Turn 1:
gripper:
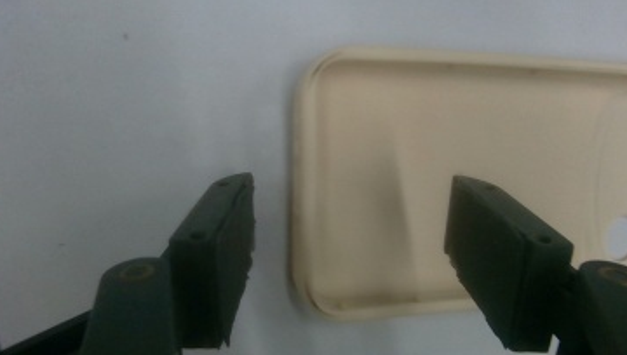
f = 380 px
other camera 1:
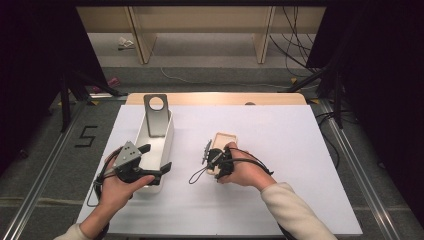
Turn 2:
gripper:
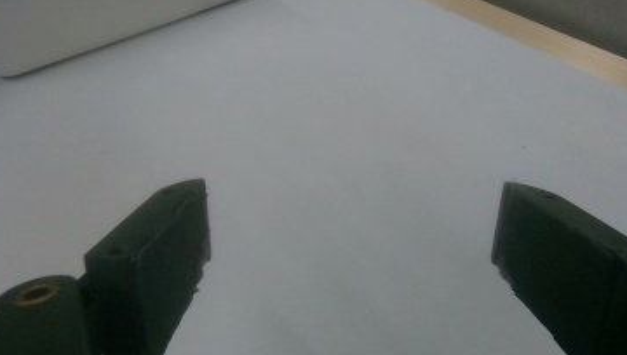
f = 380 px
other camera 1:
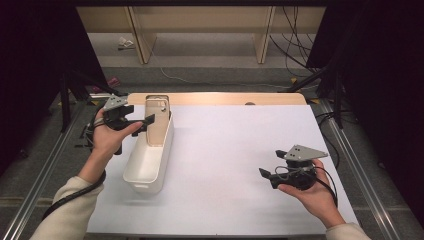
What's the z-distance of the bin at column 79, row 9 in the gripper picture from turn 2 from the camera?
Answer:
~29.4 cm.
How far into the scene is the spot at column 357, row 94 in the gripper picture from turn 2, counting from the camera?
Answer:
~29.1 cm.
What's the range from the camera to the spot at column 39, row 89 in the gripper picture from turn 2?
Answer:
~29.1 cm.
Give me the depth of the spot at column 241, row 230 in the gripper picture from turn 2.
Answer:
~21.7 cm.
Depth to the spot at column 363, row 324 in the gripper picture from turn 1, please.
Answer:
~12.5 cm.
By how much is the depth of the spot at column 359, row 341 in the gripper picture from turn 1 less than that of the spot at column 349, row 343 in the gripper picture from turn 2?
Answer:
5.3 cm.
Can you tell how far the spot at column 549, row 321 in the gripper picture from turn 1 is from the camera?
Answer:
~6.9 cm.
